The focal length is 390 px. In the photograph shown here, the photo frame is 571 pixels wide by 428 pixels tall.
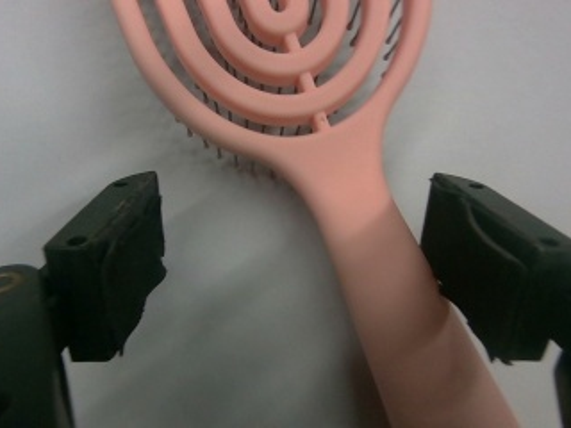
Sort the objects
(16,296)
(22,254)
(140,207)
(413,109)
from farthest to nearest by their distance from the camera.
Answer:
(413,109)
(22,254)
(140,207)
(16,296)

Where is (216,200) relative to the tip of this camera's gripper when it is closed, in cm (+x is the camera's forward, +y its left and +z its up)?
(0.4, 2.5, 0.6)

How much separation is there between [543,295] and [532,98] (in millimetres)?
105

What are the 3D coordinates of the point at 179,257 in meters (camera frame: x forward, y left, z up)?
(0.111, 0.031, -0.013)

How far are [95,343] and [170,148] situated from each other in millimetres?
64

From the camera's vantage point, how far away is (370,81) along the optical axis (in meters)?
0.13

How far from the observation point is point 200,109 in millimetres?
91

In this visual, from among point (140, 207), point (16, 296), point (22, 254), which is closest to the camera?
point (16, 296)

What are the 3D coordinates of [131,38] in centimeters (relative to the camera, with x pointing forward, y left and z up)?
(8.7, 3.6, 4.1)

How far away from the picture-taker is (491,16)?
0.14 meters

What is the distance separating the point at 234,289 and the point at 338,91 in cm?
6.1

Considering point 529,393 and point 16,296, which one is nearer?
point 16,296

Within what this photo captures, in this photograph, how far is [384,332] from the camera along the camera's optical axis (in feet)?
0.28

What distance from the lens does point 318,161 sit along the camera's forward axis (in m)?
0.09

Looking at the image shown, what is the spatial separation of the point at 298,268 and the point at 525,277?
0.06m

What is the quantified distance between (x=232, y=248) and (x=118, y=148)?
4.5 centimetres

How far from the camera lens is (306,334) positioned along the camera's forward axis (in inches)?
4.49

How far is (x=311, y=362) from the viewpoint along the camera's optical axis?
11.3 cm

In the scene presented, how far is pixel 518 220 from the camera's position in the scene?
0.236 feet

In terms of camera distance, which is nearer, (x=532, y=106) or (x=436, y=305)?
(x=436, y=305)

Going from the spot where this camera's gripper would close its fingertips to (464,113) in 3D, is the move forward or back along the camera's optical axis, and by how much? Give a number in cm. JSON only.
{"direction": "forward", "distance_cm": 2.4}

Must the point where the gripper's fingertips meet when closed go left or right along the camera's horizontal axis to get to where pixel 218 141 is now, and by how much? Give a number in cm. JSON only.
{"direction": "left", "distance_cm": 2.1}

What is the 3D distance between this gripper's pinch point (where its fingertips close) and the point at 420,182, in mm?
44

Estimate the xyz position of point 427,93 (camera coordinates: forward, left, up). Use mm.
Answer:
(134, -48, 41)

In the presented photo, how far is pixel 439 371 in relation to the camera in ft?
0.27

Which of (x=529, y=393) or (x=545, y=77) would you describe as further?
(x=545, y=77)

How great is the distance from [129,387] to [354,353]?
0.211 ft
